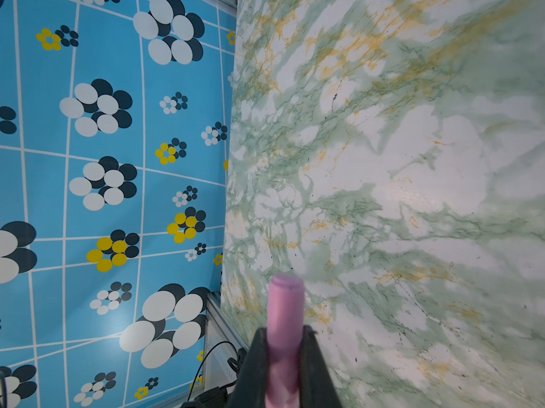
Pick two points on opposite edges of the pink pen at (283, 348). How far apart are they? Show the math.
Actual size ≈ 1.0 cm
Opposite edges: (268, 348), (299, 349)
Apparent size = sqrt((299 - 268)^2 + (349 - 348)^2) = 31 px
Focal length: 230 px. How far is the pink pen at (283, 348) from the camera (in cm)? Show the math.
Depth = focal length * actual size / apparent size = 230 * 1.0 / 31 = 7.4 cm
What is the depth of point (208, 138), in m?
0.619
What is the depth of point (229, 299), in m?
0.576
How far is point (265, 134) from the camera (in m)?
0.443
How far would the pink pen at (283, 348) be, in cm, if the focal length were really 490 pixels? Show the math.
Depth = focal length * actual size / apparent size = 490 * 1.0 / 31 = 15.8 cm
